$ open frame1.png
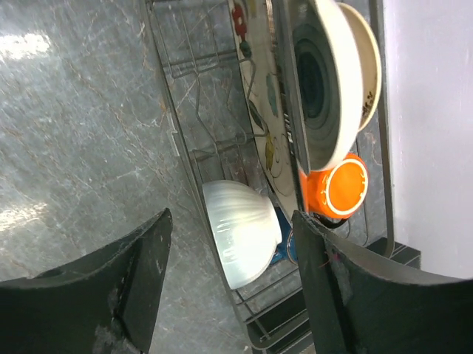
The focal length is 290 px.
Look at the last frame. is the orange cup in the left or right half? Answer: right
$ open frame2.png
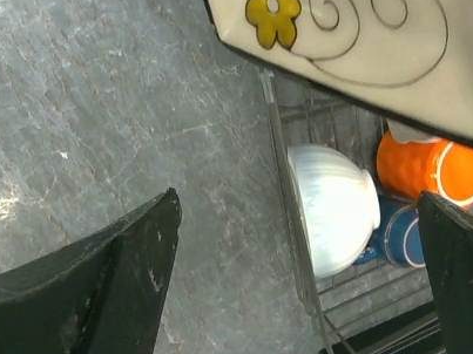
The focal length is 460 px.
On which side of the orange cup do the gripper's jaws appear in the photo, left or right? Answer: left
